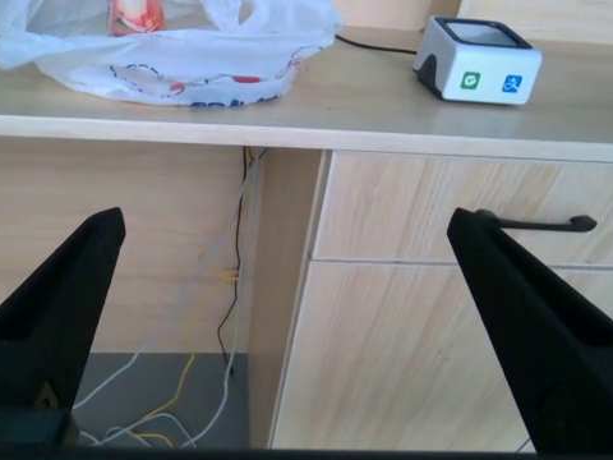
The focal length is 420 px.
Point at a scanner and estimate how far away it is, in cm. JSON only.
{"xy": [479, 58], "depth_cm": 42.6}
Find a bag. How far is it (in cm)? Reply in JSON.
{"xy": [170, 64], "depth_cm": 36.4}
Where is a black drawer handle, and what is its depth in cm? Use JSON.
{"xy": [542, 224], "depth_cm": 42.7}
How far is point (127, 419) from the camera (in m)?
1.122
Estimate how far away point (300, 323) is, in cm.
52.7
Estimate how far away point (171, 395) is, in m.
1.171
